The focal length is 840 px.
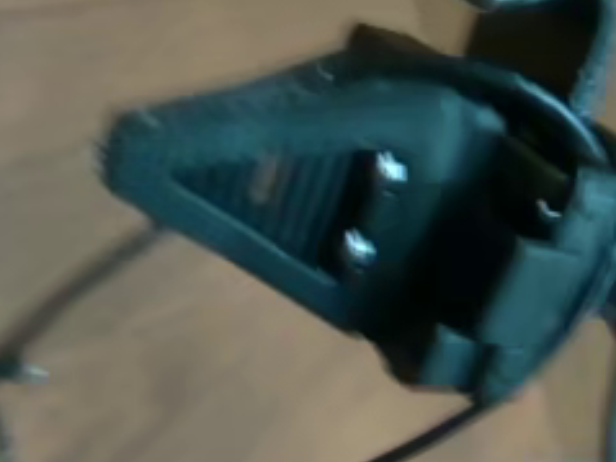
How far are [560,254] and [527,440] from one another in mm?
827

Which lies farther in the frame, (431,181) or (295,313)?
(295,313)

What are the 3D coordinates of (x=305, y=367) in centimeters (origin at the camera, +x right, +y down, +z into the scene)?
(-0.3, 11.1, 68.3)

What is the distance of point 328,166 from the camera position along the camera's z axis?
198 mm

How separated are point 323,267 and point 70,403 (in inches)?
13.64

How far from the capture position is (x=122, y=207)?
0.562m

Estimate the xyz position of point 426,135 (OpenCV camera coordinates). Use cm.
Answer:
(2.7, -2.2, 19.4)

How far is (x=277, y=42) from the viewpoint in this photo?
0.728 metres

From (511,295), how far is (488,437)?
2.439 feet

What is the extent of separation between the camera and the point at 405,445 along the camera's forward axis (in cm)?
76.0

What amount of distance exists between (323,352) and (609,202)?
0.528m

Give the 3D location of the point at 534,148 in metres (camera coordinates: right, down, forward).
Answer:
(0.053, -0.020, 0.200)

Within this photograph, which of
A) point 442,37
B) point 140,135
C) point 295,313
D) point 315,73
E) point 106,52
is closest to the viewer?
point 140,135

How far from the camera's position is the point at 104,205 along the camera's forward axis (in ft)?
1.809

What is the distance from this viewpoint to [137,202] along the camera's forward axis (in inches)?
7.48

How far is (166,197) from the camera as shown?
0.624ft

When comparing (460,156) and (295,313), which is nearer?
(460,156)

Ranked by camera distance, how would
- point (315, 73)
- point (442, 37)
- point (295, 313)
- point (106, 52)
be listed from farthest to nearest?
point (442, 37), point (295, 313), point (106, 52), point (315, 73)

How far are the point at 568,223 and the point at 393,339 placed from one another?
0.168 feet

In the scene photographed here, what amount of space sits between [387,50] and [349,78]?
2.6 centimetres

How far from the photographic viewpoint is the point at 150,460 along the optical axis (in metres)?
0.545

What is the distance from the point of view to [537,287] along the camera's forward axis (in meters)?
0.193

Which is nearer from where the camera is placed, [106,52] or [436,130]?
[436,130]
